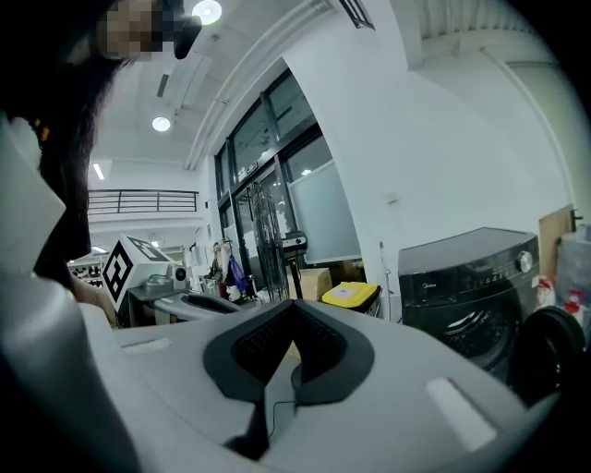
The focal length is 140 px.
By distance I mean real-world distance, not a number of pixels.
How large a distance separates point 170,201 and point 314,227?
469.4 centimetres

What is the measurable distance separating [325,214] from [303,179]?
0.644m

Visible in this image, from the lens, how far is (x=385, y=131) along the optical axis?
932 mm

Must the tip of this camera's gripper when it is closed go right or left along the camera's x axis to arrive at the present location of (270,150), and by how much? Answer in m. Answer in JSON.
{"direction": "left", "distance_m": 0.390}

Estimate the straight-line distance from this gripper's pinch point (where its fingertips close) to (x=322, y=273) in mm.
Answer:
1430

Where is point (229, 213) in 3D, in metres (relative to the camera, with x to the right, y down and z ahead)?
(-1.741, -0.548, 3.651)

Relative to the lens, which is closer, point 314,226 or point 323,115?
point 323,115

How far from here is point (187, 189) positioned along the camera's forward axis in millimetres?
4097

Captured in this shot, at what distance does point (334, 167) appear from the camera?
1649 mm

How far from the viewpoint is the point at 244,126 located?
3184mm

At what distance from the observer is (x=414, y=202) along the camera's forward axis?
881 mm

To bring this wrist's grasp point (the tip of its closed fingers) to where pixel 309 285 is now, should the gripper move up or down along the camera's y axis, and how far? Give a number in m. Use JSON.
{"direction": "down", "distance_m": 0.487}

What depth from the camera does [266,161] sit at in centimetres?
233.5

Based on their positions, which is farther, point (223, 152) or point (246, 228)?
point (223, 152)

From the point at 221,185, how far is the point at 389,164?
4.345 metres

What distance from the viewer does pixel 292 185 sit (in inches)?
83.51

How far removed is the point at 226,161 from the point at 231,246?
2.607 m

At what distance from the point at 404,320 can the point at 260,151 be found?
332.9 centimetres

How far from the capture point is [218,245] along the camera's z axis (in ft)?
10.215

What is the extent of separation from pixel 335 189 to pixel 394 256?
104.3 centimetres

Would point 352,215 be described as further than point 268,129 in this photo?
No

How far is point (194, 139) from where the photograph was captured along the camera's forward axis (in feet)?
11.741

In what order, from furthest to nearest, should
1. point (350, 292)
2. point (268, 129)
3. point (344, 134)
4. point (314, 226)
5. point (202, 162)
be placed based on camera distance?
1. point (202, 162)
2. point (268, 129)
3. point (314, 226)
4. point (344, 134)
5. point (350, 292)

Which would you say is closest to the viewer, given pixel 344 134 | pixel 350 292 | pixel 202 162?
pixel 350 292

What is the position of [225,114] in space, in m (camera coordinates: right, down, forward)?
(-1.826, -3.282, 2.910)

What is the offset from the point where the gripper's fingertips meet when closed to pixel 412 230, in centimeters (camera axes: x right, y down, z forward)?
(95.7, -7.8, 80.0)

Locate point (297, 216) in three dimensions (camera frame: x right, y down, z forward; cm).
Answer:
(8.1, -25.8, 209.1)
